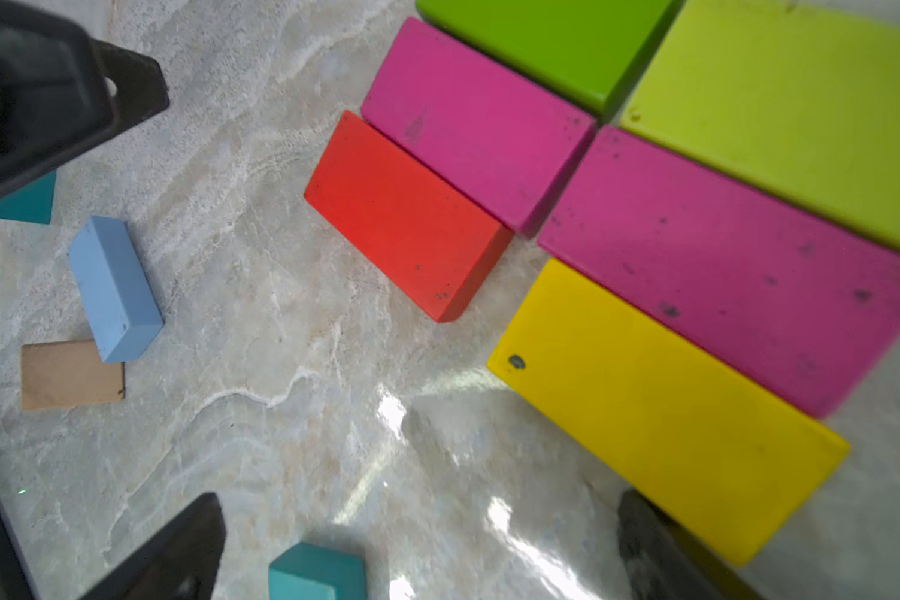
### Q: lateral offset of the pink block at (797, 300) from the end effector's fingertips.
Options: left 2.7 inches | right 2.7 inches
right 2.7 inches

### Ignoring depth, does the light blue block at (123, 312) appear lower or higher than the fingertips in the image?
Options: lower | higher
higher

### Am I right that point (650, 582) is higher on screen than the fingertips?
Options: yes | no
no

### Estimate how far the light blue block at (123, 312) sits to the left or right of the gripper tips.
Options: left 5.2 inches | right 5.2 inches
left 5.2 inches

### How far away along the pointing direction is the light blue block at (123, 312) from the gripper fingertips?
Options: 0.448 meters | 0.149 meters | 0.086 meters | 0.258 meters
0.086 meters

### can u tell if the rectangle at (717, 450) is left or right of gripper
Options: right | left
right

